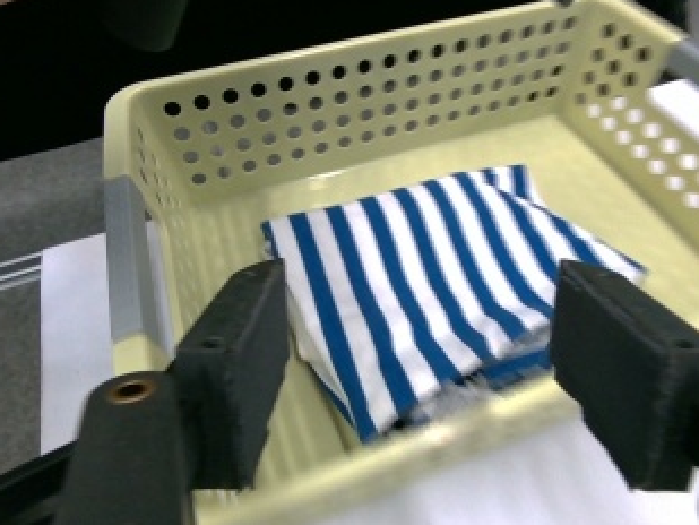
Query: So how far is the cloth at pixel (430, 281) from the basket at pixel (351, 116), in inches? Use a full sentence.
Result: A straight line from the cloth at pixel (430, 281) to the basket at pixel (351, 116) would be 4.7 inches long.
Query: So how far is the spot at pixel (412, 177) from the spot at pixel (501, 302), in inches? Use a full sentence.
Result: A straight line from the spot at pixel (412, 177) to the spot at pixel (501, 302) would be 4.7 inches long.
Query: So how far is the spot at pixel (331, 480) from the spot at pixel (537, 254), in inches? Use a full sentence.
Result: A straight line from the spot at pixel (331, 480) to the spot at pixel (537, 254) would be 6.3 inches long.
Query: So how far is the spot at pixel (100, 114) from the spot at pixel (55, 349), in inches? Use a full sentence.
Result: A straight line from the spot at pixel (100, 114) to the spot at pixel (55, 349) would be 43.7 inches long.
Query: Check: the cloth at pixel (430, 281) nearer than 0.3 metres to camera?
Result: Yep.
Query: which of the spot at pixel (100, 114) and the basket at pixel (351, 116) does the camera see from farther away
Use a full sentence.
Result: Checking the spot at pixel (100, 114) against the basket at pixel (351, 116), the farther from the camera turns out to be the spot at pixel (100, 114).
